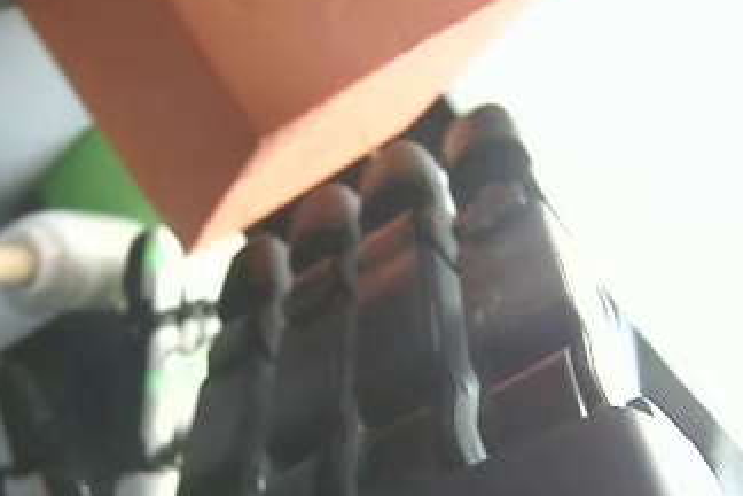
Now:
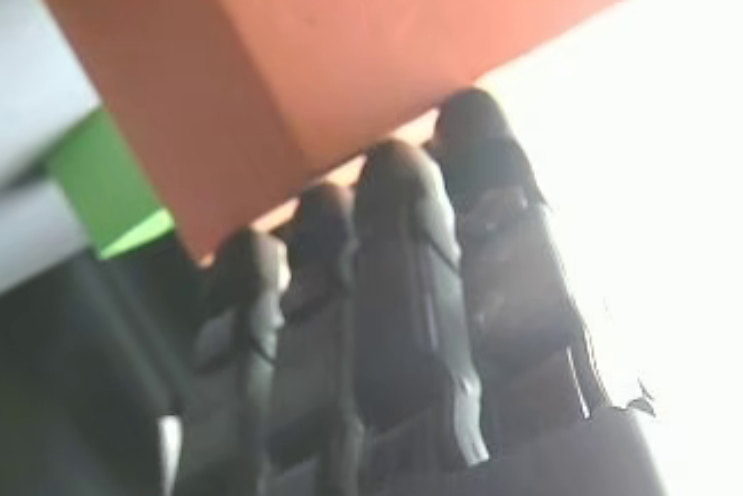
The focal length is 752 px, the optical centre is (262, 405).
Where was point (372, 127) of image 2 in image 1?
[316, 96]
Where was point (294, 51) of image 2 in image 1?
[235, 31]
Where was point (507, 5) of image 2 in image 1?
out of view
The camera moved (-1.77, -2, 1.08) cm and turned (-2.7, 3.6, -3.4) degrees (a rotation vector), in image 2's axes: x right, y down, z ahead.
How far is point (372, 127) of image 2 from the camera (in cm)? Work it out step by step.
In image 1: (316, 96)
Lens distortion: small
With the camera's turn undone = (316, 96) rotated by (2.7, -3.6, 3.4) degrees = (289, 57)
Parallax in x = 289 - 372 = -83 px
Pixels from centre = 289 - 262 = 27 px
Depth = (focal length × move right - pixels from centre × move ahead) / parallax = (752 × (-1.77) - 27 × 1.08) / (-83) = (-1331.04 - 29.16) / (-83) = -1360.2 / (-83) = 16.4 cm
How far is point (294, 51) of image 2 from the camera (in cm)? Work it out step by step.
In image 1: (235, 31)
Lens distortion: small
With the camera's turn undone = (235, 31) rotated by (2.7, -3.6, 3.4) degrees = (210, -18)
Parallax in x = 210 - 294 = -84 px
Pixels from centre = 210 - 262 = -52 px
Depth = (focal length × move right - pixels from centre × move ahead) / parallax = (752 × (-1.77) - (-52) × 1.08) / (-84) = (-1331.04 - (-56.16)) / (-84) = -1274.88 / (-84) = 15.2 cm
